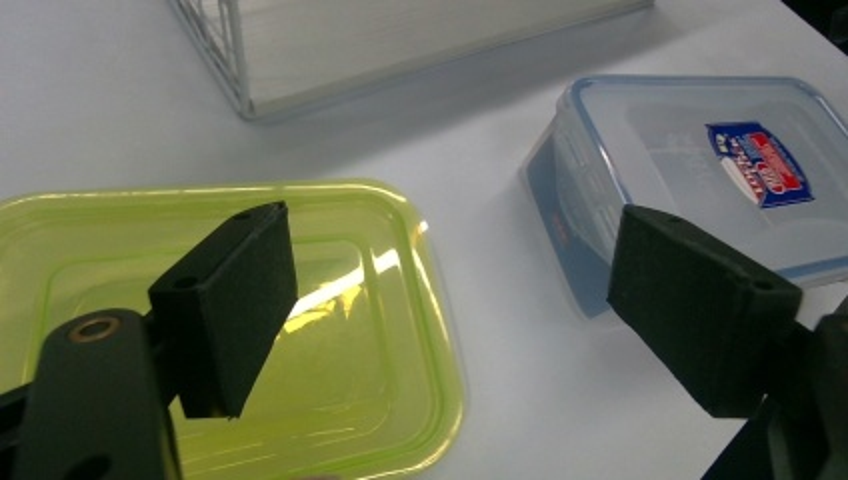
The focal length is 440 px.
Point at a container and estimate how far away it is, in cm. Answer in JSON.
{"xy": [719, 151], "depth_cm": 21.8}
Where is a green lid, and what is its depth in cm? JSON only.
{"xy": [351, 415], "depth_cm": 18.3}
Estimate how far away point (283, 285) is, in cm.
9.9
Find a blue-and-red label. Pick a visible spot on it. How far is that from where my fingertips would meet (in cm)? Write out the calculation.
Where the fingertips would meet: pixel (443, 221), depth: about 10.8 cm
Blue-and-red label: pixel (761, 165), depth: about 22.1 cm
Ahead = object depth - fingertip depth = 22.1 - 10.8 = 11.3 cm
Right of the fingertips: about 16.8 cm
Down from the fingertips: about -3.4 cm
Distance = sqrt(ahead^2 + right^2 + down^2) = sqrt(11.3^2 + 16.8^2 + (-3.4)^2) = 20.5 cm
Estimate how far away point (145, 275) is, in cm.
18.7
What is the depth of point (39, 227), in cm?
14.2
